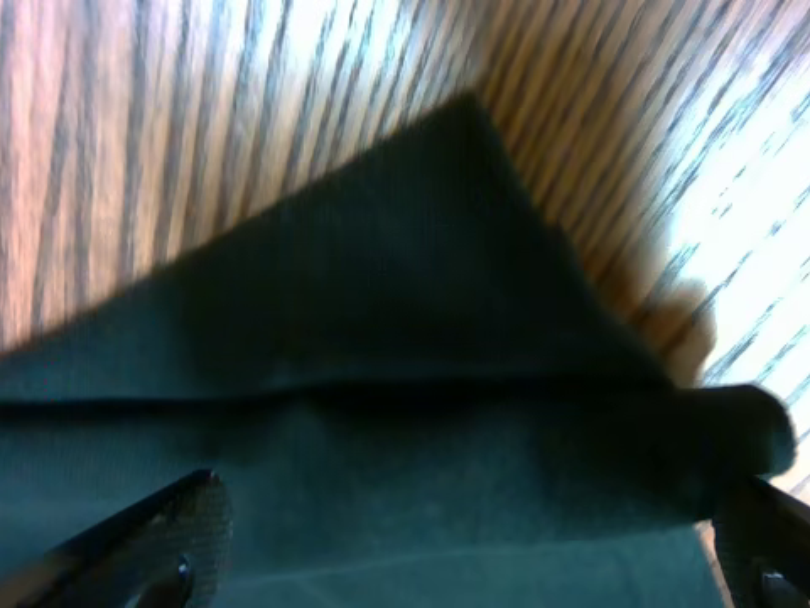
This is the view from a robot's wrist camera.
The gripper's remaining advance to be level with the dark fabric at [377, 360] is 1.7 centimetres.
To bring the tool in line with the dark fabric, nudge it left.
